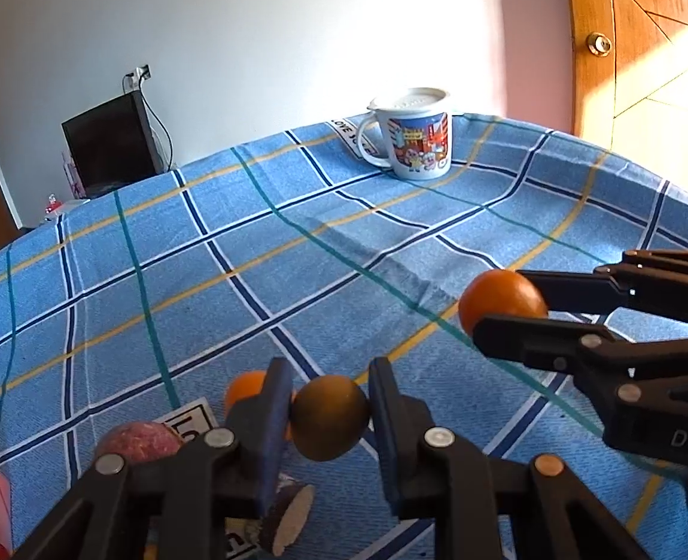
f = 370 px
(1) What is the Euclidean distance between the blue checked tablecloth @ 280,250 and the reddish-purple fruit @ 137,442? Measure in inches.
Solution: Roughly 8.5in.
(2) What is the Euclidean distance between the brown round fruit @ 330,417 and the spot at 575,235? Measure in inches.
Solution: Roughly 11.2in.
(3) What is the Euclidean distance between the spot at 514,106 and the spot at 58,142? Measure in inches.
Solution: Roughly 107.2in.
(4) What is the Euclidean distance between the spot at 49,363 and the spot at 571,384? Measure in inches.
Solution: Roughly 14.2in.
(5) What is the Euclidean distance between the spot at 450,66 and the spot at 346,518? Measure in inches.
Solution: Roughly 44.8in.
(6) please estimate depth for the brown round fruit @ 330,417
Measure in inches.
Solution: Roughly 4.2in.
(7) i need the depth for the blue checked tablecloth @ 280,250
Measure in inches.
Solution: Somewhere near 12.3in.
(8) For this image, determine the depth of the reddish-purple fruit @ 137,442. Measure in inches.
Solution: Depth: 4.7in.
